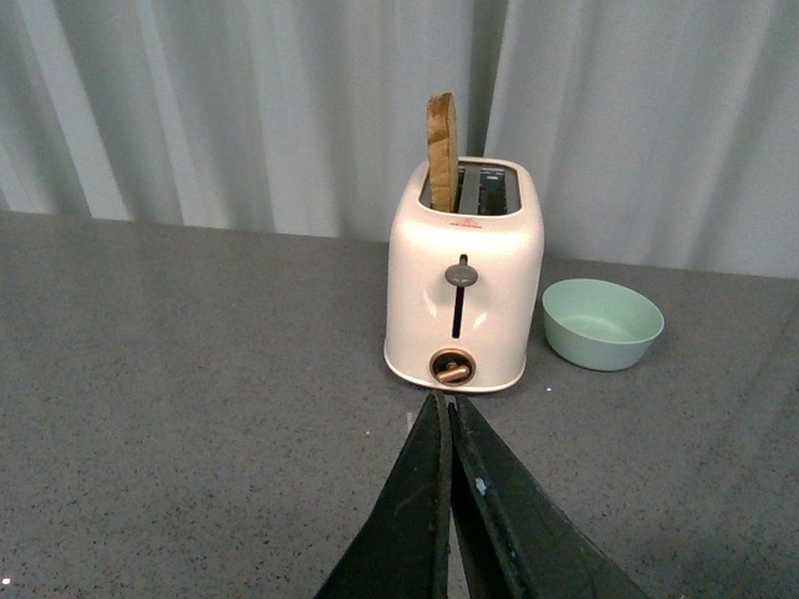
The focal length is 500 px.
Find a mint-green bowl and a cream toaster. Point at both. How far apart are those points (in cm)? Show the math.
Mint-green bowl: at (602, 322), depth ≈ 55.8 cm
Cream toaster: at (462, 293), depth ≈ 37.4 cm
Offset in the image plane ≈ 18.3 cm
Depth offset = 55.8 − 37.4 = 18.4 cm
Distance = √(offset in the image plane² + depth offset²) = √(18.3² + 18.4²) = 26.0 cm
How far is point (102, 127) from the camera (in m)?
0.703
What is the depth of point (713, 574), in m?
0.317
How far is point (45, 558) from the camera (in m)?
0.318
